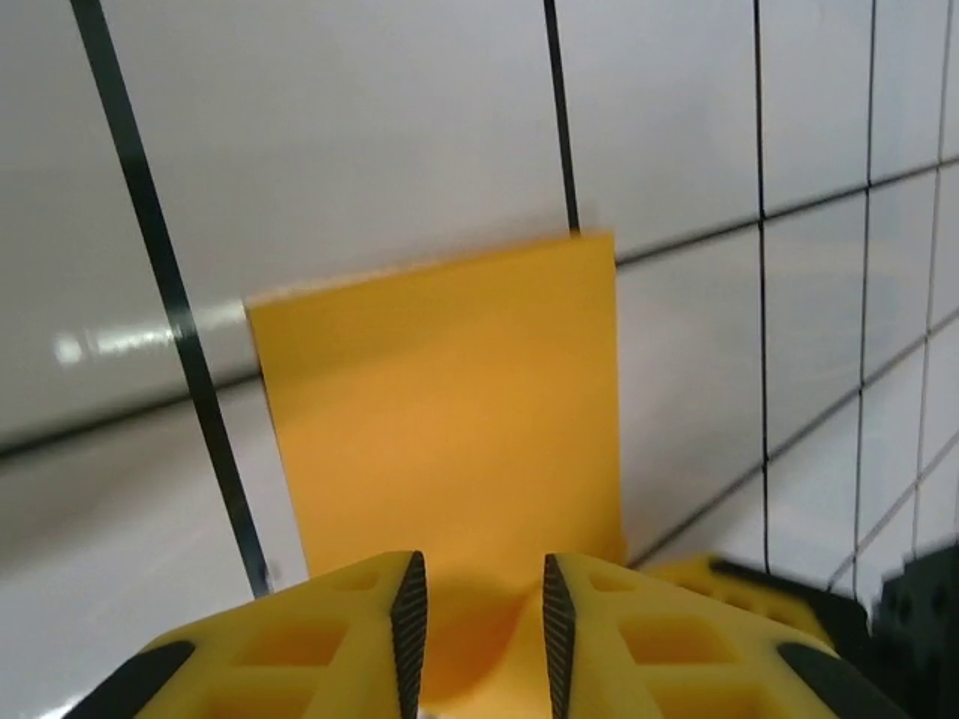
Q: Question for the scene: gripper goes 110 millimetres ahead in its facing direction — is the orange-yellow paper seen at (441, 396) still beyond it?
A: No
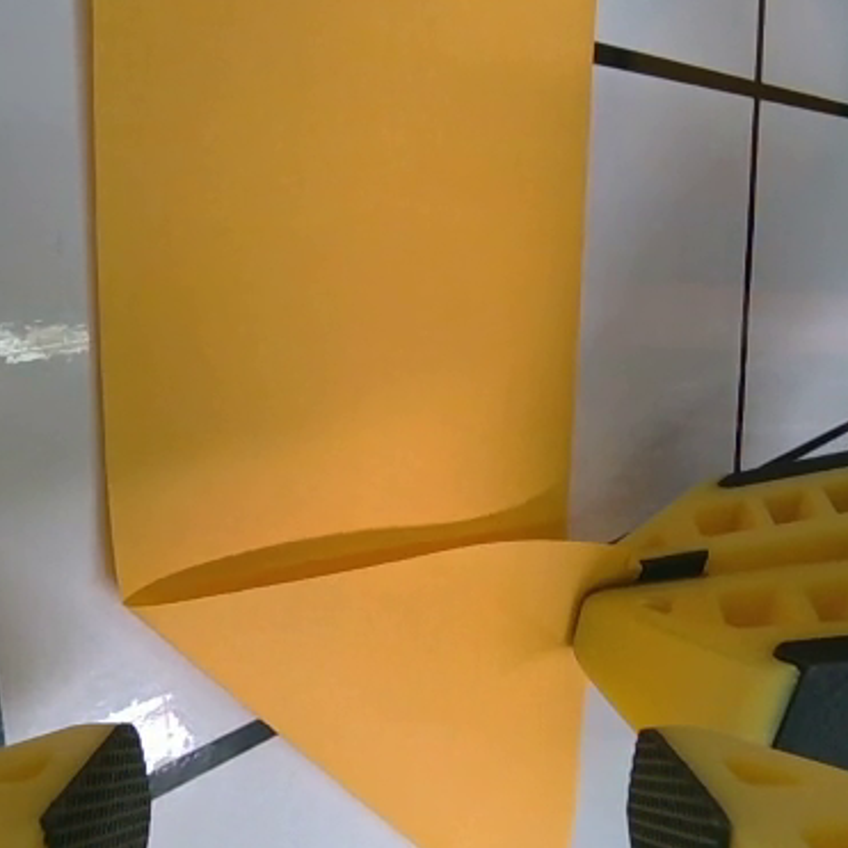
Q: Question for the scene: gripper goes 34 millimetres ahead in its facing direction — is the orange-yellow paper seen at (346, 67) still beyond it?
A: Yes
